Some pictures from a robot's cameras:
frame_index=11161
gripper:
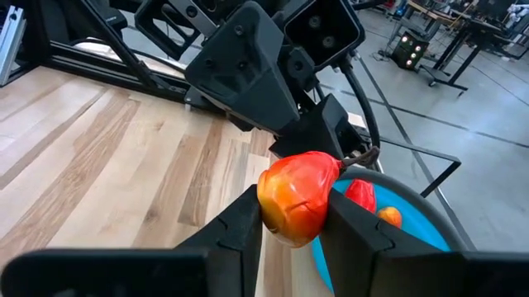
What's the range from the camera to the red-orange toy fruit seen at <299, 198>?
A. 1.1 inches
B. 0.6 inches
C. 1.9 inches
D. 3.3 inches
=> D
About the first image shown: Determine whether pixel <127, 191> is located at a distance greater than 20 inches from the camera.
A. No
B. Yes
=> A
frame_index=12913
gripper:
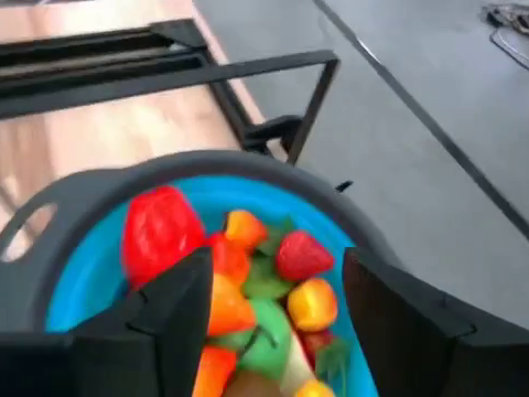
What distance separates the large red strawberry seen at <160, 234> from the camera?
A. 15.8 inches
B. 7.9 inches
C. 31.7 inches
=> B
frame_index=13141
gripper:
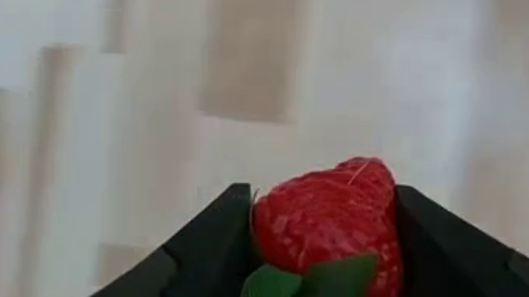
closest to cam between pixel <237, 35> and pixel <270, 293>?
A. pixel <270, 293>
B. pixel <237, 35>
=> A
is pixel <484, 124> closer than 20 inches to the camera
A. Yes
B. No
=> A
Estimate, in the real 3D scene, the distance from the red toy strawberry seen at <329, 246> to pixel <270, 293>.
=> 0.5 inches
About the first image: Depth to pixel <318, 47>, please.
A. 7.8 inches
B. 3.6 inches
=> A
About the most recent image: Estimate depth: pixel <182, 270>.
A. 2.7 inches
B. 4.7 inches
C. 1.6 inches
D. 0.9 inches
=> A
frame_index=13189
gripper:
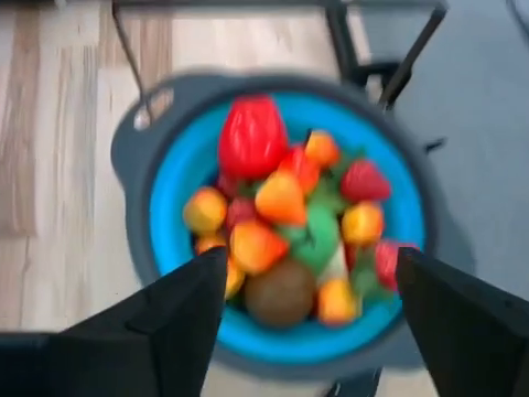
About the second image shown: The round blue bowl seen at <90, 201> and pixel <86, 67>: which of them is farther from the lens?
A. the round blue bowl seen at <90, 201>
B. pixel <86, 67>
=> B
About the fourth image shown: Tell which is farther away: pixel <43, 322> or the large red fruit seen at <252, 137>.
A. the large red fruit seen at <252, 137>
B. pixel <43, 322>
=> B
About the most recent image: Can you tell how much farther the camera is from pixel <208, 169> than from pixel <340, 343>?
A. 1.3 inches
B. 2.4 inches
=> B
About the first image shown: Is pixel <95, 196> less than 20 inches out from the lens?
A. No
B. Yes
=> B
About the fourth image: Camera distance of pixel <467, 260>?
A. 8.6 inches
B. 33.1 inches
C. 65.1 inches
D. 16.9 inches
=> A
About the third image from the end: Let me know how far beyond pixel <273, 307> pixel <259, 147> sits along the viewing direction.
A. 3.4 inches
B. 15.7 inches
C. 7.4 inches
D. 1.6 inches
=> C
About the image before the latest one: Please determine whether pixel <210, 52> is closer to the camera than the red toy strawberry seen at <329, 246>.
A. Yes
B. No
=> B
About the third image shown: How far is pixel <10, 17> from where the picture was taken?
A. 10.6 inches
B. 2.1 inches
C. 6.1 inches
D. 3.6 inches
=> A
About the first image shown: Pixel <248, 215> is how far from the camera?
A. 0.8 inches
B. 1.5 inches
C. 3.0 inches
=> C
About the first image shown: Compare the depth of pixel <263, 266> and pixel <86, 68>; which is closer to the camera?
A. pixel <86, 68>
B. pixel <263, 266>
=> B
